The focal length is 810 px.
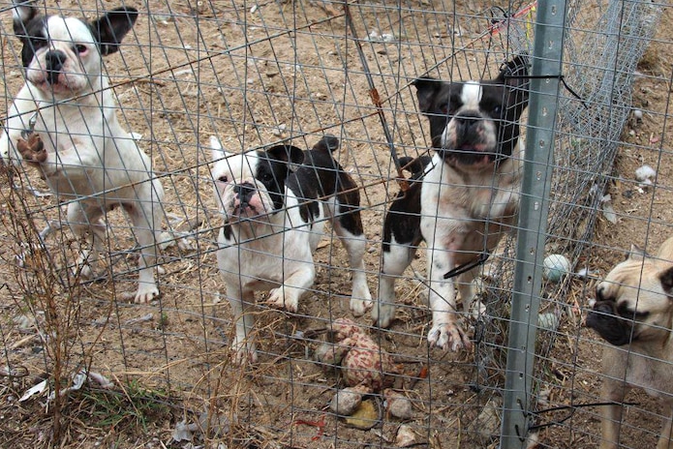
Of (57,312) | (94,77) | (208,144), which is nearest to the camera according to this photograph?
(57,312)

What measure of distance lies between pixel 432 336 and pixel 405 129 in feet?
9.08

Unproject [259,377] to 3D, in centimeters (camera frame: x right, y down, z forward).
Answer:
(-36, 72, 383)

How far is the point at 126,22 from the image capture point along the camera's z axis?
4.17m

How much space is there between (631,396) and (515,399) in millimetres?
1015

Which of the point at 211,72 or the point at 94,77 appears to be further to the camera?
the point at 211,72

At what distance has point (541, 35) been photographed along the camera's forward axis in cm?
256

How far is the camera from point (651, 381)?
3313 mm

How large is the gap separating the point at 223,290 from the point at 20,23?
1.76 meters

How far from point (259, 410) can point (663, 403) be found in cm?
177

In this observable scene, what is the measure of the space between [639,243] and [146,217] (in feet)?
9.70

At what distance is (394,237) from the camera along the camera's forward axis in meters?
4.10

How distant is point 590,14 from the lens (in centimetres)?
543

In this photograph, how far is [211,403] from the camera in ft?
9.66

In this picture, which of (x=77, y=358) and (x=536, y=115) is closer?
(x=536, y=115)

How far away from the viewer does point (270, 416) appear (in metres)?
3.61

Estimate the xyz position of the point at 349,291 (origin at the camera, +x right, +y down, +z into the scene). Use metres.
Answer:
(0.08, 0.40, 4.85)

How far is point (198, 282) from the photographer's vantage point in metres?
4.83

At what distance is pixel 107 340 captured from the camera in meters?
4.19

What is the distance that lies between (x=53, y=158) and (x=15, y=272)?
33.9 inches

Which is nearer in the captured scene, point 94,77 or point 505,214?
point 505,214

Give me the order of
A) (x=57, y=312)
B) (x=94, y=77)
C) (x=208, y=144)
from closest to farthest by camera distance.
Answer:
(x=57, y=312)
(x=94, y=77)
(x=208, y=144)

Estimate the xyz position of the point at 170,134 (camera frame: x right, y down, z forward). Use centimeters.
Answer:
(-121, -66, 597)
